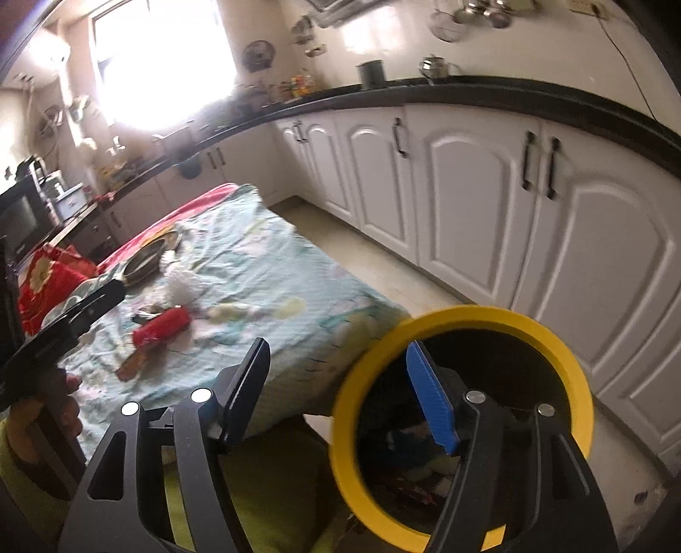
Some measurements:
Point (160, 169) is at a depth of 1246 mm.
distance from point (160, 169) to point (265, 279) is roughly 1529 mm
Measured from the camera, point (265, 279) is 330 mm away.
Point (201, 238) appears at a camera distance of 472 mm.
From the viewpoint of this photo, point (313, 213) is 1675 mm away.
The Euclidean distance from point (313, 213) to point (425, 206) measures 1037 mm.
